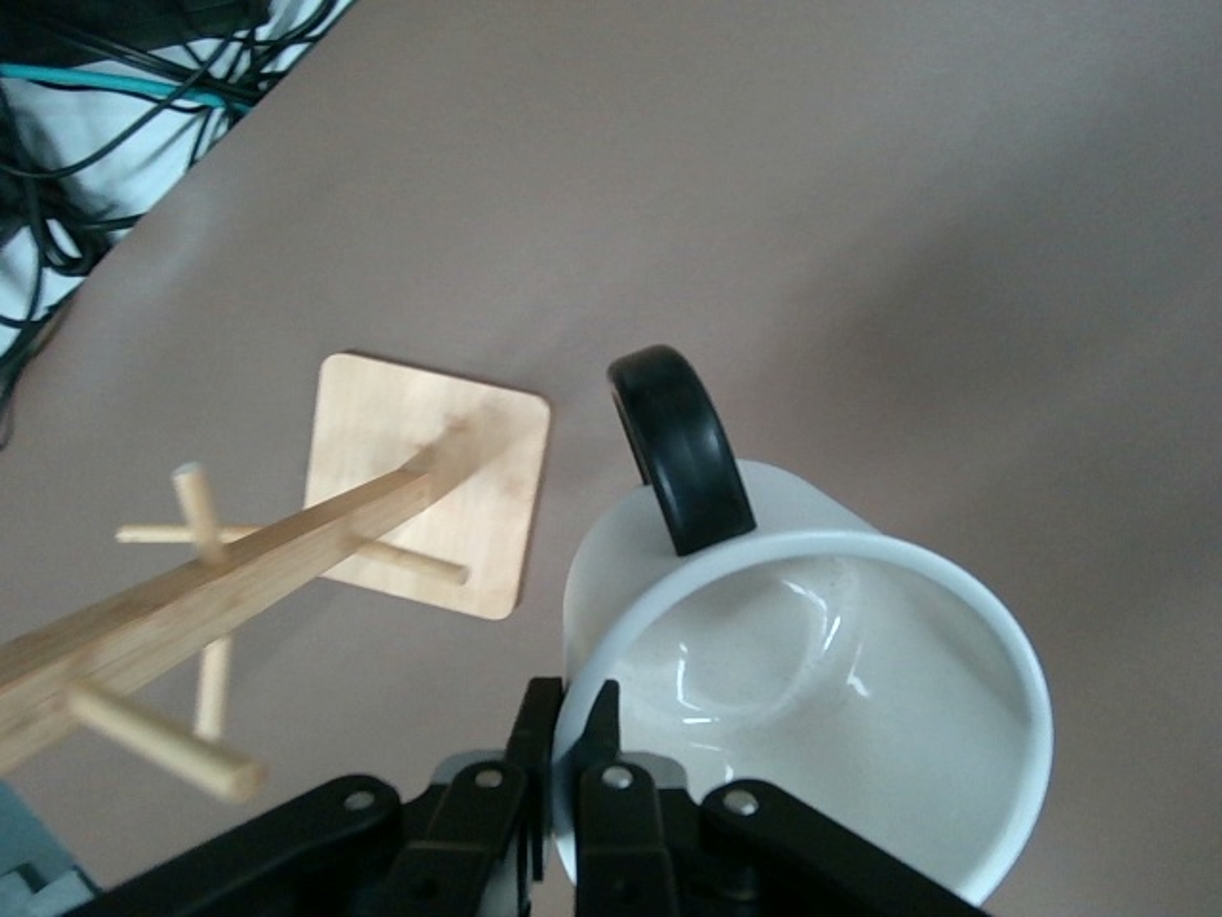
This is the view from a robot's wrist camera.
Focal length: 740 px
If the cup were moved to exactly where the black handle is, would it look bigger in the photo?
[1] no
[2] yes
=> 2
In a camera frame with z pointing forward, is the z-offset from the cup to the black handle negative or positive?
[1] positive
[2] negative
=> 2
